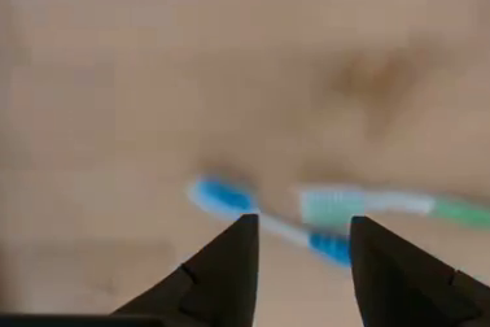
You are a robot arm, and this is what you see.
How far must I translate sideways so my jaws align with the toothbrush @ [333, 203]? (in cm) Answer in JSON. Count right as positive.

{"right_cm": 2.4}

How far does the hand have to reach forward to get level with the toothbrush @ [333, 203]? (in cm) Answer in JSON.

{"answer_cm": 9.1}

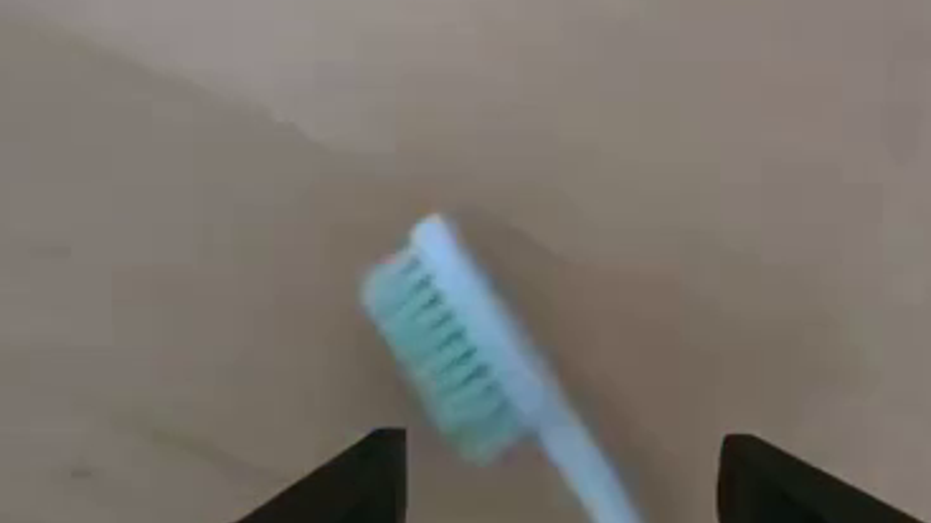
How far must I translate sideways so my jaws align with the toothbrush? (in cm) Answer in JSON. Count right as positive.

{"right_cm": -1.3}

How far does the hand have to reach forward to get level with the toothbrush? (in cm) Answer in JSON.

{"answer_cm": 1.0}

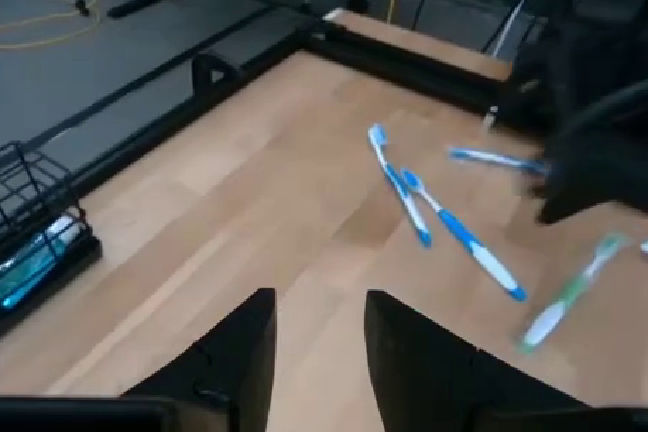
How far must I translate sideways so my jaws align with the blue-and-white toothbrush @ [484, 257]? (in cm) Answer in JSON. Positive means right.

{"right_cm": 19.2}

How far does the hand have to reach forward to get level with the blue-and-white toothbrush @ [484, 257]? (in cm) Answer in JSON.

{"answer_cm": 31.3}

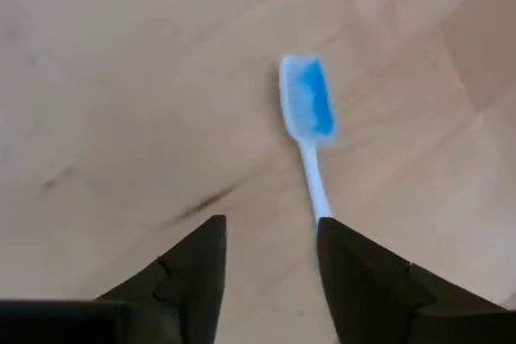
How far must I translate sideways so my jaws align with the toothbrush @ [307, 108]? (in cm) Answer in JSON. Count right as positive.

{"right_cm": 1.6}

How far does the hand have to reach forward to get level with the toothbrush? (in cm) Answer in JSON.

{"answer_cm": 4.0}

